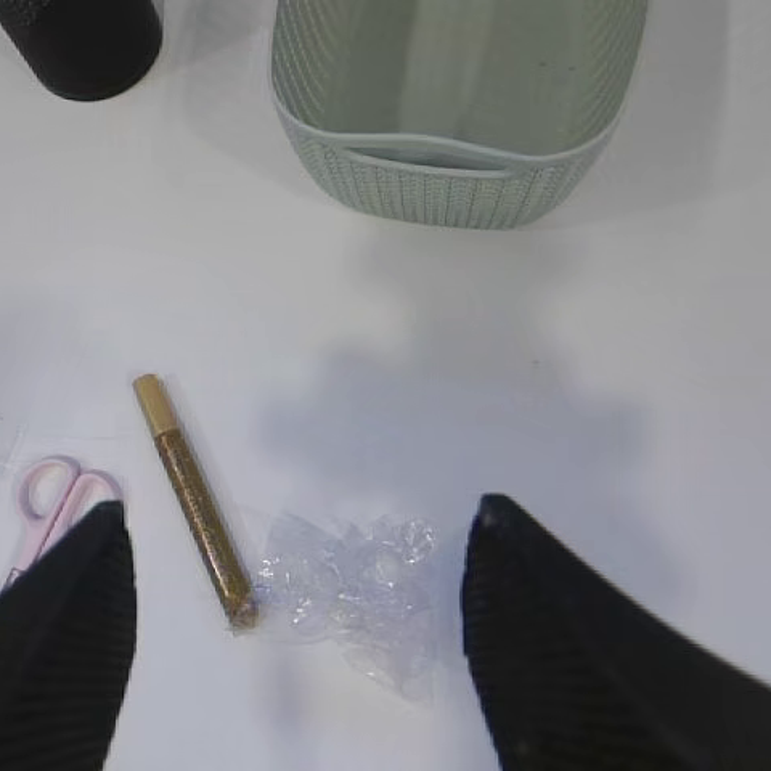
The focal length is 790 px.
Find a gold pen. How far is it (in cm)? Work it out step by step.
Location: (195, 503)
Edge pixels: (142, 376), (250, 625)
Size in the image = sqrt((250 - 142)^2 + (625 - 376)^2) = 271 px
Physical size ≈ 12.8 cm
Distance from the camera = focal length * physical size / size in the image = 790 * 12.8 / 271 = 37.3 cm
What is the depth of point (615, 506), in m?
0.350
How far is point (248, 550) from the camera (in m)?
0.366
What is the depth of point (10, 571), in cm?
37.8
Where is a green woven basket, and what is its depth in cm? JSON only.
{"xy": [460, 89], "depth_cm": 41.9}
